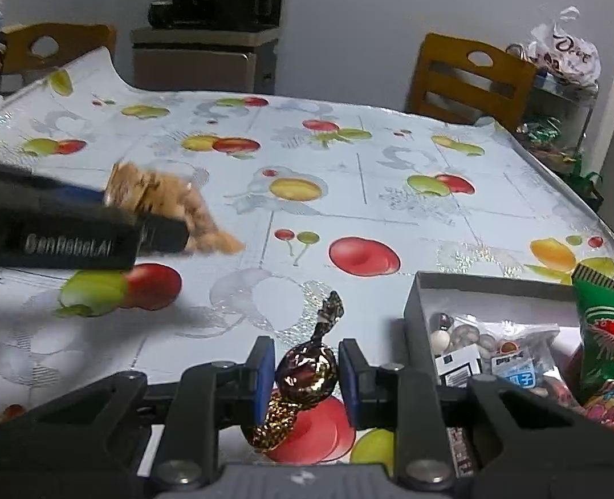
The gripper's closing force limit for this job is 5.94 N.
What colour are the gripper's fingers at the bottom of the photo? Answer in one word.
Black
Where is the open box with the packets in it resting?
On the table
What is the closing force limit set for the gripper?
5.94 N
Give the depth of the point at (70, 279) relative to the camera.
About 0.286 meters
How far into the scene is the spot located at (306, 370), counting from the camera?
About 0.141 meters
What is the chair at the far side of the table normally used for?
It is used for sitting on.
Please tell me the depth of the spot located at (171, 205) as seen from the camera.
About 0.207 meters
